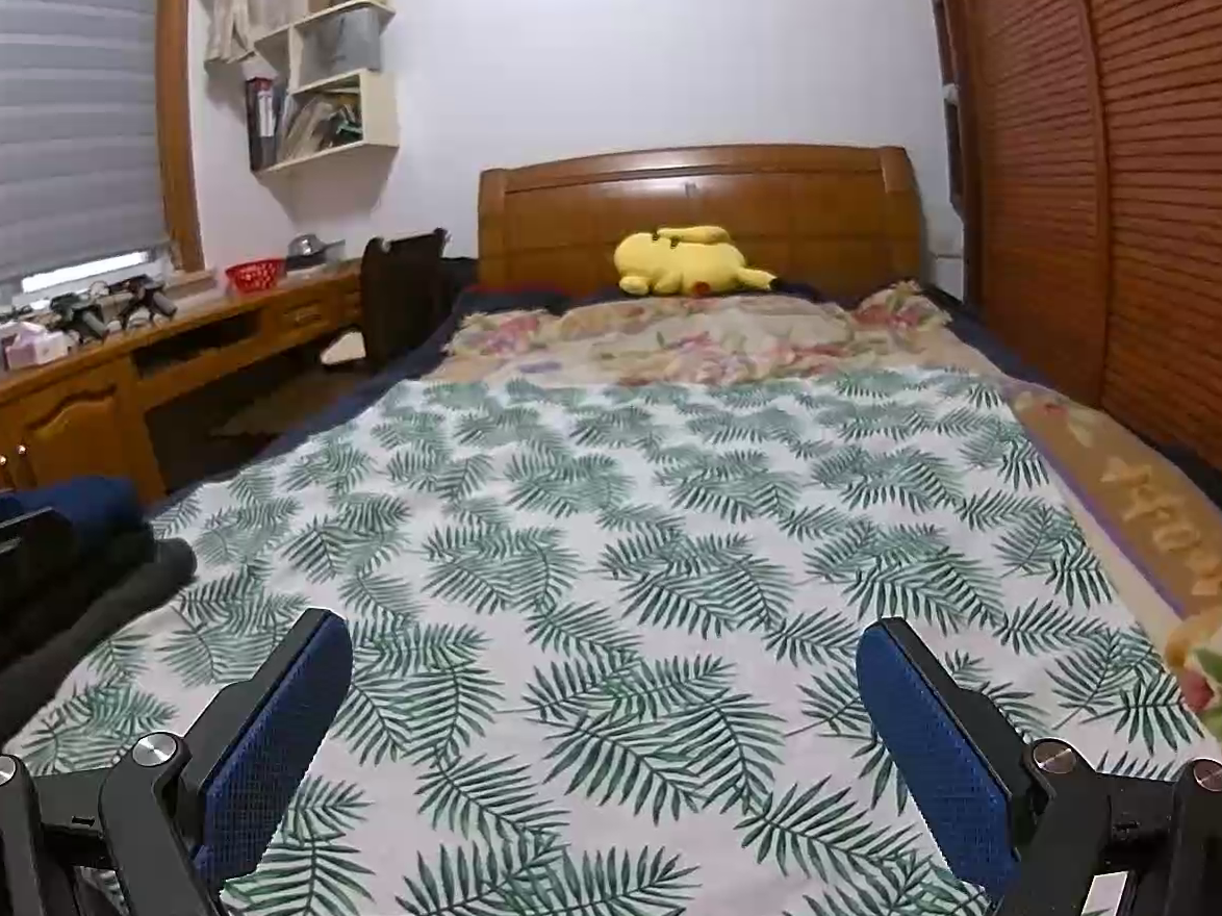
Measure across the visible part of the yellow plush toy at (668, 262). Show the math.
Real span ~ 37.3 cm
Opposite edges: (615, 265), (743, 258)
Apparent span = sqrt((743 - 615)**2 + (265 - 258)**2) = 128 px
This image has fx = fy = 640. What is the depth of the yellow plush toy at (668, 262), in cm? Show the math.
Distance = focal length * real span / apparent span = 640 * 37.3 / 128 = 186.5 cm
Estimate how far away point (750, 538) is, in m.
0.65
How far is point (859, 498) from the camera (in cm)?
68.5
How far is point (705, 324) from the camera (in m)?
1.61
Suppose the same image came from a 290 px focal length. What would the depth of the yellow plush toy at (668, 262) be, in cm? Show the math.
Distance = focal length * real span / apparent span = 290 * 37.3 / 128 = 84.5 cm
